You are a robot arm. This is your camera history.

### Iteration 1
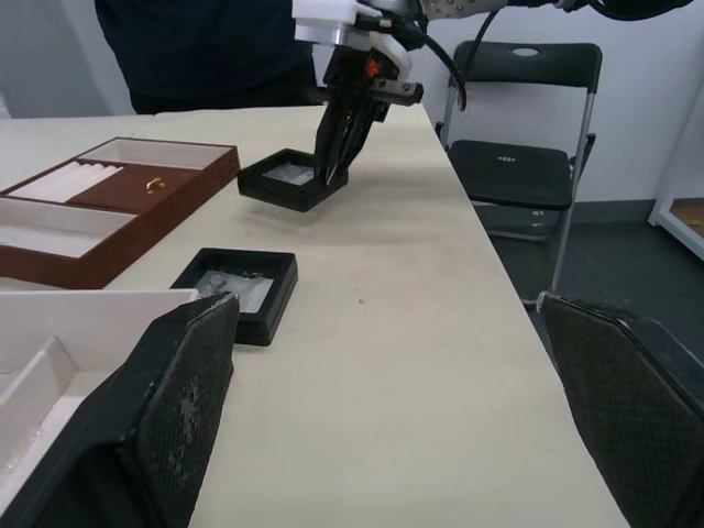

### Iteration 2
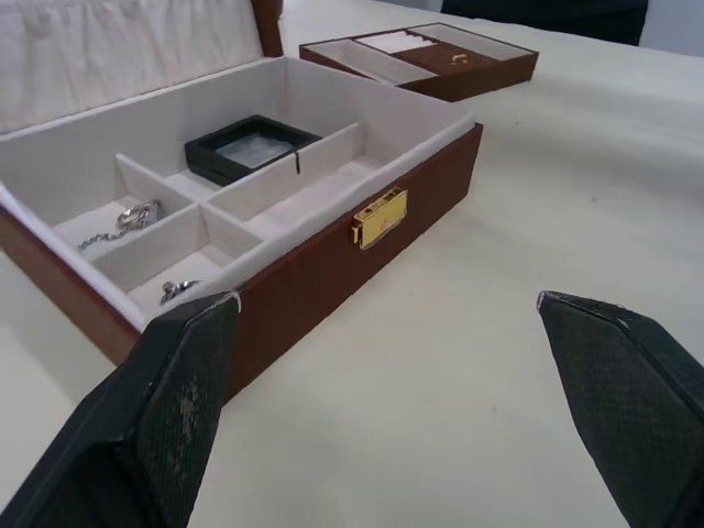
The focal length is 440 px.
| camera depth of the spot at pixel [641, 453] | 6.7cm |
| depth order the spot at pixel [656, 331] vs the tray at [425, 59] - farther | the tray at [425, 59] |
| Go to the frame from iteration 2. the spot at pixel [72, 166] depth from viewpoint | 24.0cm |
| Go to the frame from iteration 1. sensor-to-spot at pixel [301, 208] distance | 34.2cm |
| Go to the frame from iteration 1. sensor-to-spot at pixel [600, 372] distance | 7.7cm |
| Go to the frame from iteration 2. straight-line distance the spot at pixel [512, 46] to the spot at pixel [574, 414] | 49.7cm |
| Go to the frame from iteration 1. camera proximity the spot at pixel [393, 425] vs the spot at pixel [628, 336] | the spot at pixel [628, 336] |
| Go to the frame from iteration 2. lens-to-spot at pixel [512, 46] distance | 48.2cm |
